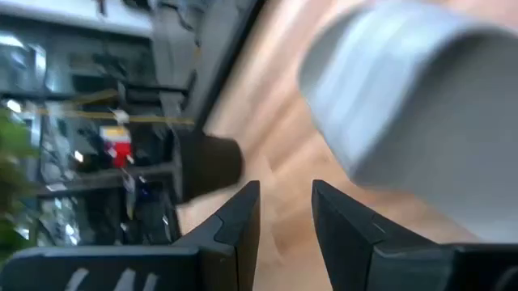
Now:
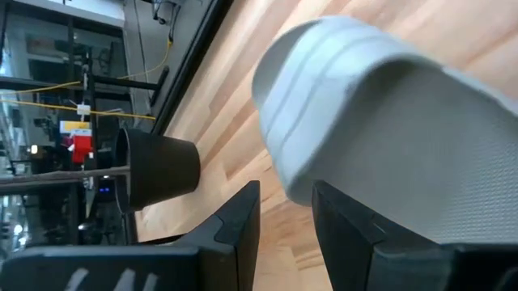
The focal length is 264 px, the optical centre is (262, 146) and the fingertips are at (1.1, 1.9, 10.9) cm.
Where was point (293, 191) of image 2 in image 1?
[358, 179]
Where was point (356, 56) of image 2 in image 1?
[420, 33]
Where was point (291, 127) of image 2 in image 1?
[348, 112]
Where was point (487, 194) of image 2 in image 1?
out of view
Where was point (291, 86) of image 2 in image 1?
[347, 71]
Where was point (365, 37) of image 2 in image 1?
[426, 13]
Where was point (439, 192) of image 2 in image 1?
out of view
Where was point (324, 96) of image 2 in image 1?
[387, 77]
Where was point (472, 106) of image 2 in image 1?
out of view
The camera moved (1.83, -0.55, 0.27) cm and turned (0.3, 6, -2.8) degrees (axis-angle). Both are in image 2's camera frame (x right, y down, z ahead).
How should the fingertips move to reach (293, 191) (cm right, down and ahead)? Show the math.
Same point in image 1: (358, 179)
Lens distortion: small
Corrected for the turn = (358, 179) rotated by (-0.3, -6, 2.8) degrees = (326, 183)
Shift in x = 326 - 293 = 33 px
Pixels from centre = 326 - 262 = 64 px
Depth = (focal length * move right - pixels from centre * move ahead) / shift = (264 * 1.83 - 64 * 0.27) / 33 = (483.12 - 17.28) / 33 = 465.84 / 33 = 14.1 cm
Right of the camera = (x - centre x) * depth / focal length = (293 - 262) * 14.1 / 264 = 1.7 cm
Down from the camera = (y - centre y) * depth / focal length = (191 - 146) * 14.1 / 264 = 2.4 cm
Offset = (right, down, depth) - fingertips = (1.7, 2.4, 14.1) - (1.1, 1.9, 10.9) = (0.6, 0.5, 3.2) cm
Is that point where the fingertips would close? no
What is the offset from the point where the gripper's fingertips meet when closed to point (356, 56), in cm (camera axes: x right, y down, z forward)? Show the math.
Same point in image 1: (420, 33)
Lens distortion: small
Corrected for the turn = (420, 33) rotated by (-0.3, -6, 2.8) degrees = (389, 48)
Shift in x = 389 - 356 = 33 px
Pixels from centre = 389 - 262 = 127 px
Depth = (focal length * move right - pixels from centre * move ahead) / shift = (264 * 1.83 - 127 * 0.27) / 33 = (483.12 - 34.29) / 33 = 448.83 / 33 = 13.6 cm
Right of the camera = (x - centre x) * depth / focal length = (356 - 262) * 13.6 / 264 = 4.8 cm
Down from the camera = (y - centre y) * depth / focal length = (56 - 146) * 13.6 / 264 = -4.6 cm
Offset = (right, down, depth) - fingertips = (4.8, -4.6, 13.6) - (1.1, 1.9, 10.9) = (3.7, -6.5, 2.7) cm
Is that point where the fingertips would close? no
